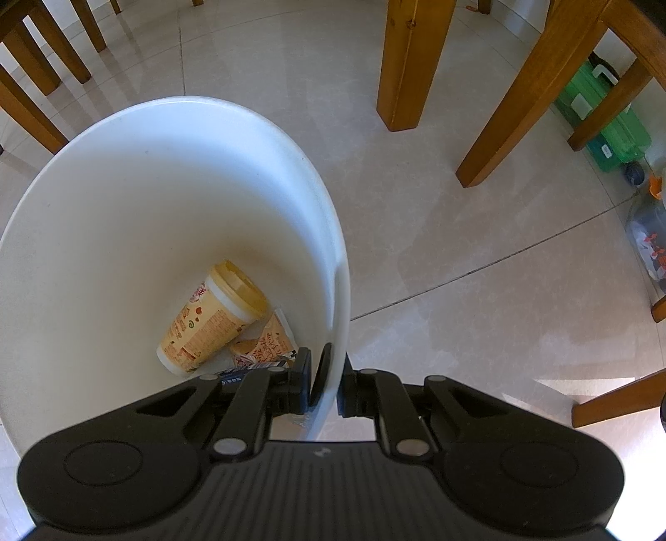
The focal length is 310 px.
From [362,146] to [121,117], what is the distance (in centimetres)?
34.5

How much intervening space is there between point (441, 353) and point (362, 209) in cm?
20.1

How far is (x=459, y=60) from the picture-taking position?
0.494m

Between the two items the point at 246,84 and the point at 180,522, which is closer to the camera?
the point at 180,522

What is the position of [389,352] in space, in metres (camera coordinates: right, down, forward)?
(0.061, 0.069, 0.340)

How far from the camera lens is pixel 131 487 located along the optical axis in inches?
1.52

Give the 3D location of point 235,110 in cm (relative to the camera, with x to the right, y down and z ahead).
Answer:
(-4.5, -8.1, 11.8)

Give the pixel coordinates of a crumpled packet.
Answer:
[267,337]

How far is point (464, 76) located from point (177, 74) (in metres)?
0.573

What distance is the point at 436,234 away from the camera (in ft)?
1.246

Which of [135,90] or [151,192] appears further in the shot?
[135,90]

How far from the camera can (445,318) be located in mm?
355

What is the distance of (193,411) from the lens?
0.067 m

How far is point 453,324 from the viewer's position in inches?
13.93

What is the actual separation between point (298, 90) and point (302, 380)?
19.30 inches

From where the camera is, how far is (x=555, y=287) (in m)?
0.376

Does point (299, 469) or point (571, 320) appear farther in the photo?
point (571, 320)

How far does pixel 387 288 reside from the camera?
358 mm

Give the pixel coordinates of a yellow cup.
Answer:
[208, 321]

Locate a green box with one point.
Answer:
[626,138]
